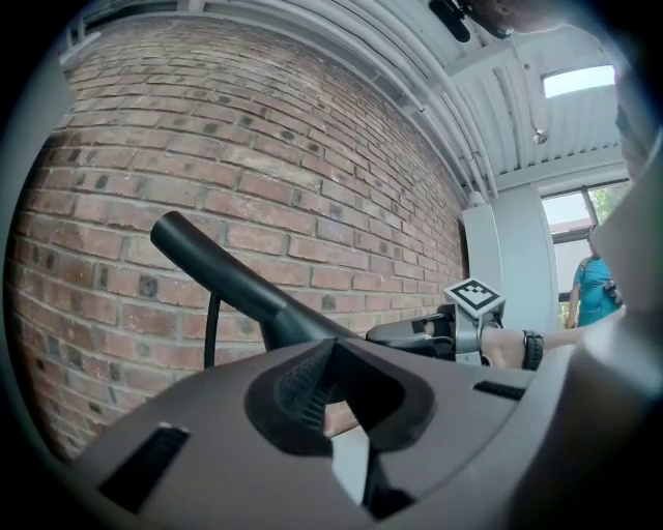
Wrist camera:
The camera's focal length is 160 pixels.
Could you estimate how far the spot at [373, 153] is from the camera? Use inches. 21.0 inches
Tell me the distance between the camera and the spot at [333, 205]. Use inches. 15.7 inches
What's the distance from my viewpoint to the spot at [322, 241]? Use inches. 14.7 inches
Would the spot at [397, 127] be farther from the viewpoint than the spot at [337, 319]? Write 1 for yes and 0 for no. 1
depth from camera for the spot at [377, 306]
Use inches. 18.1 inches
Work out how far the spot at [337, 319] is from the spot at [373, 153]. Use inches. 24.3 inches
